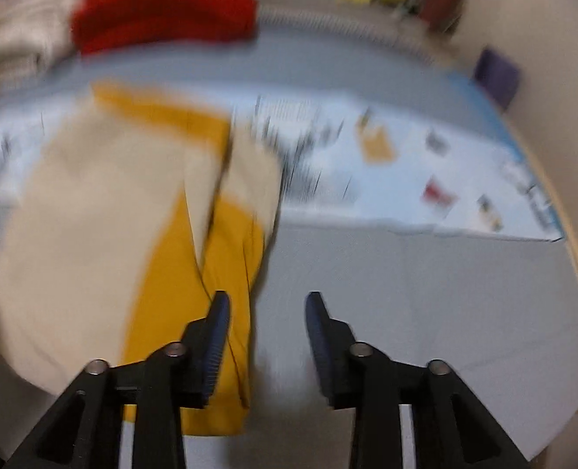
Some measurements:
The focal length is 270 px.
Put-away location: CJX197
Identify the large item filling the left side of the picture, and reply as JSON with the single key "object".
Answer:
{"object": "beige and mustard-yellow cloth"}
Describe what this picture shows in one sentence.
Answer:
A black two-fingered gripper hovers over a grey surface where a beige and mustard-yellow cloth lies, with a white patterned band of fabric behind it.
Point (208, 363) and the mustard strip located at (195, 302): which is further from the camera?
Answer:
mustard strip located at (195, 302)
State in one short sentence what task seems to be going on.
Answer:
The gripper seems to be handling or folding a piece of fabric.
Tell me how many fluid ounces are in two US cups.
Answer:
16 fluid ounces
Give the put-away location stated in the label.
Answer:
The put-away location is CJX197.
